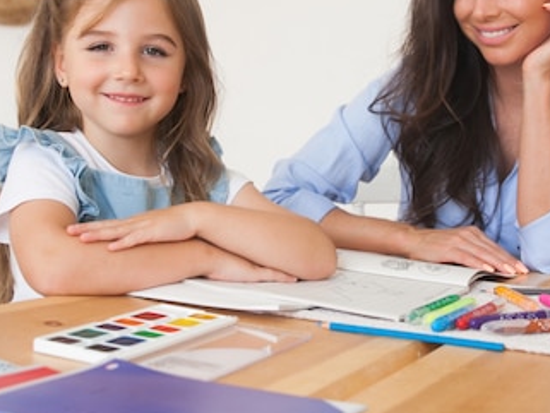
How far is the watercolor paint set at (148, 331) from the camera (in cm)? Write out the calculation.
Opposite edges: (34, 350), (236, 320)
Actual size across the line of sight: about 16.5 cm
Size in pixels = sqrt((236 - 34)^2 + (350 - 320)^2) = 204 px
Focal length: about 1020 px
Distance = focal length * actual size / size in pixels = 1020 * 16.5 / 204 = 82.5 cm
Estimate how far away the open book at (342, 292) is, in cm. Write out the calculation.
Opposite edges: (134, 295), (484, 274)
Actual size across the line of sight: about 36.9 cm
Size in pixels = sqrt((484 - 134)^2 + (295 - 274)^2) = 351 px
Distance = focal length * actual size / size in pixels = 1020 * 36.9 / 351 = 107.2 cm
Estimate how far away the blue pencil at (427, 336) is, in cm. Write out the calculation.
Opposite edges: (328, 324), (504, 347)
Actual size across the line of sight: about 15.6 cm
Size in pixels = sqrt((504 - 328)^2 + (347 - 324)^2) = 177 px
Distance = focal length * actual size / size in pixels = 1020 * 15.6 / 177 = 89.9 cm
